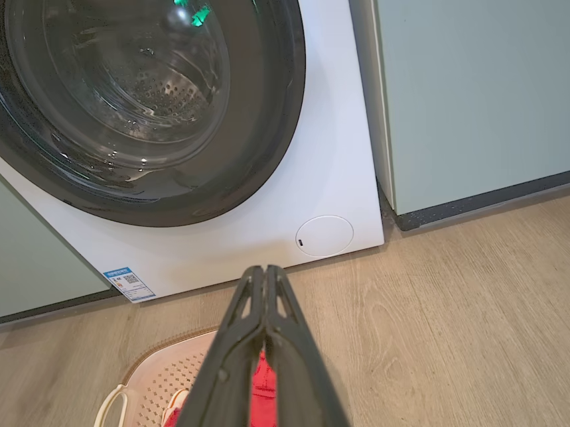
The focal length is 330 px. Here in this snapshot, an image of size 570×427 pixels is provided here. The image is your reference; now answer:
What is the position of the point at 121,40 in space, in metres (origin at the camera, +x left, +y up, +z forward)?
(0.220, 0.234, 0.428)

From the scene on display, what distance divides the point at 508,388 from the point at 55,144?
750 millimetres

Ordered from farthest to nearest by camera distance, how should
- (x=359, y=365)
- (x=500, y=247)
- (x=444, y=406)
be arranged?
(x=500, y=247) → (x=359, y=365) → (x=444, y=406)

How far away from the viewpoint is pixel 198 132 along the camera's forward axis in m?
0.506

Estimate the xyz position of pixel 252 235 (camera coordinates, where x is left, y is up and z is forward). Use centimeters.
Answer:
(6.4, -4.4, 63.6)

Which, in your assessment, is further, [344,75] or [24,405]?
[24,405]

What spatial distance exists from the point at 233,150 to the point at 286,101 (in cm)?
11.1

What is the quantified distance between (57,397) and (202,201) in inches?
22.14

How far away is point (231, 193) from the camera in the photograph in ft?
1.731

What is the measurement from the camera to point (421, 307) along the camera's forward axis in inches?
22.89

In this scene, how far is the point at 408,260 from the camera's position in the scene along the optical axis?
26.10 inches

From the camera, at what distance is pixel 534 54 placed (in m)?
0.482

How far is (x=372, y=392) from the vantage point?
50.0cm

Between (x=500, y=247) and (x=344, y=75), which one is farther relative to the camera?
(x=500, y=247)

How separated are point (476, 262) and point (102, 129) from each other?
0.686 meters

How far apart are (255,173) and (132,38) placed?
249mm

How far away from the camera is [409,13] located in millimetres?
436

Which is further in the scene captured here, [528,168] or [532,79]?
[528,168]

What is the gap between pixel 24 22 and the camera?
393 millimetres

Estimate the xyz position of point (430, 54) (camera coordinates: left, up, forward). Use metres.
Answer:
(-0.201, 0.221, 0.470)

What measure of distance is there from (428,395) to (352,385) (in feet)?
0.360

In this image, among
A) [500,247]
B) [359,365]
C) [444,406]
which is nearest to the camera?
[444,406]

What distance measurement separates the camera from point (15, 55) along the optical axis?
1.342 ft
